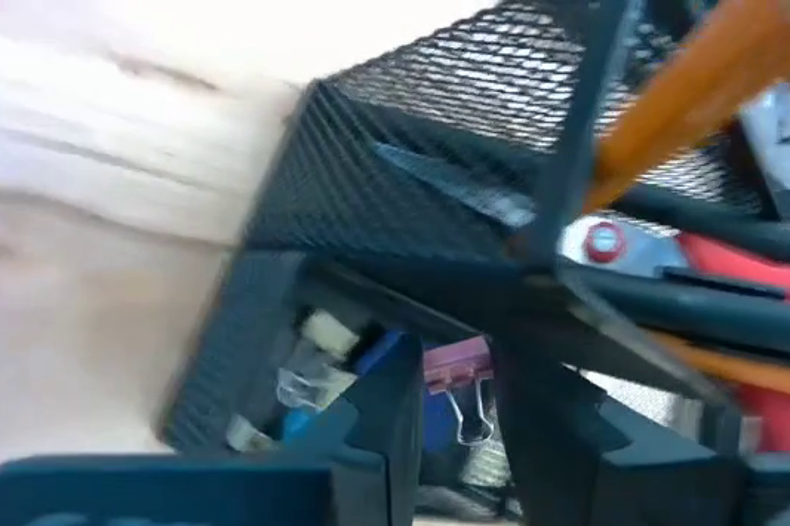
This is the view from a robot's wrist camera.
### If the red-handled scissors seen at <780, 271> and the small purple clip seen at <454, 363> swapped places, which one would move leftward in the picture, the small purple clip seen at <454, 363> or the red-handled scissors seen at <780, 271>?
the red-handled scissors

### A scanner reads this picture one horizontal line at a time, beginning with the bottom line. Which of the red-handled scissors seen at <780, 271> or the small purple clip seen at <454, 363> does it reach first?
the small purple clip

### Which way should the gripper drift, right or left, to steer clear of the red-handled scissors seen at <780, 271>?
left

